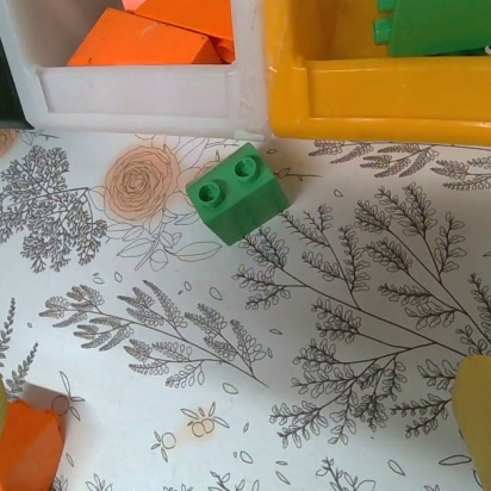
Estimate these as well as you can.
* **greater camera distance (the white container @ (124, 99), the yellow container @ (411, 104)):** white container
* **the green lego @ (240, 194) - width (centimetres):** 3.2
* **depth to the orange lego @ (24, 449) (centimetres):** 17.0
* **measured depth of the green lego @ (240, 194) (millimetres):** 172
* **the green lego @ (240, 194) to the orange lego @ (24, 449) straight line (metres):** 0.124
